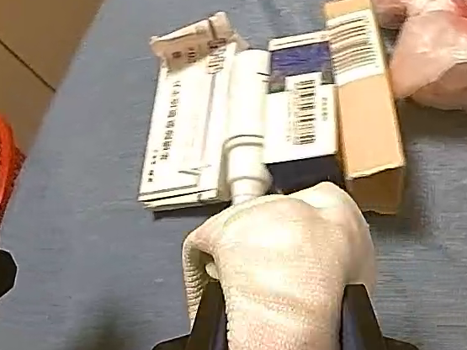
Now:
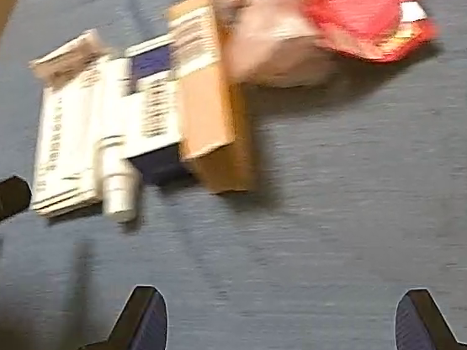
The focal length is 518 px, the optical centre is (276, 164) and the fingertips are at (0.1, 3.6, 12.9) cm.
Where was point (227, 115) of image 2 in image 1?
[397, 134]
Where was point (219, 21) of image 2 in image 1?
[378, 27]
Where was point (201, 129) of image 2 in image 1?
[366, 145]
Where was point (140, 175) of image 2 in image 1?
[271, 181]
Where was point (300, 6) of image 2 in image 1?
out of view
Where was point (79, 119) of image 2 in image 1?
[199, 109]
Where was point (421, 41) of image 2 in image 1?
out of view
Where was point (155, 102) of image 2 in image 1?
[303, 105]
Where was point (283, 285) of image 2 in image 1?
[424, 322]
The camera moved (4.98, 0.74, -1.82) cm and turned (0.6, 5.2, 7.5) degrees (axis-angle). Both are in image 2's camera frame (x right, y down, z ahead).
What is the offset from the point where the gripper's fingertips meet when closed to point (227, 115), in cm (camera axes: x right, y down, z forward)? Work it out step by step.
Match in image 1: (397, 134)
Lens distortion: small
Corrected for the turn = (397, 134) rotated by (-0.6, -5.2, -7.5) degrees = (344, 128)
Shift in x = 344 - 227 = 117 px
Pixels from centre = 344 - 276 = 68 px
Depth = (focal length × move right - pixels from centre × move ahead) / shift = (518 × 4.98 - 68 × (-1.82)) / 117 = (2579.64 - (-123.76)) / 117 = 2703.4 / 117 = 23.1 cm
Right of the camera = (x - centre x) × depth / focal length = (227 - 276) × 23.1 / 518 = -2.2 cm
Down from the camera = (y - centre y) × depth / focal length = (115 - 164) × 23.1 / 518 = -2.2 cm
Offset = (right, down, depth) - fingertips = (-2.2, -2.2, 23.1) - (0.1, 3.6, 12.9) = (-2.3, -5.8, 10.2) cm
Between the fingers? no
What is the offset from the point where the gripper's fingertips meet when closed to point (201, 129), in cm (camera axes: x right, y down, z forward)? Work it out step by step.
Match in image 1: (366, 145)
Lens distortion: small
Corrected for the turn = (366, 145) rotated by (-0.6, -5.2, -7.5) degrees = (315, 142)
Shift in x = 315 - 201 = 114 px
Pixels from centre = 315 - 276 = 39 px
Depth = (focal length × move right - pixels from centre × move ahead) / shift = (518 × 4.98 - 39 × (-1.82)) / 114 = (2579.64 - (-70.98)) / 114 = 2650.62 / 114 = 23.3 cm
Right of the camera = (x - centre x) × depth / focal length = (201 - 276) × 23.3 / 518 = -3.4 cm
Down from the camera = (y - centre y) × depth / focal length = (129 - 164) × 23.3 / 518 = -1.6 cm
Offset = (right, down, depth) - fingertips = (-3.4, -1.6, 23.3) - (0.1, 3.6, 12.9) = (-3.5, -5.2, 10.4) cm
Between the fingers? no
